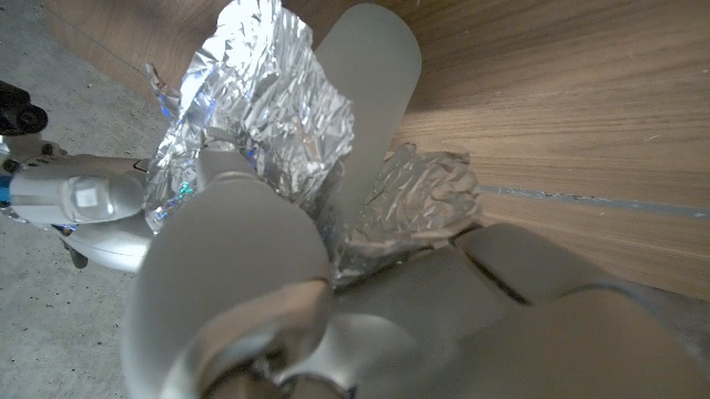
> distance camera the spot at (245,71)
10.4 centimeters.
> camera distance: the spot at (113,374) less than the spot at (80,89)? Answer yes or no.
No.
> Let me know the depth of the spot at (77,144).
59.3 centimeters.
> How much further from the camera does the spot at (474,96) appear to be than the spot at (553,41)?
6.0 centimeters.
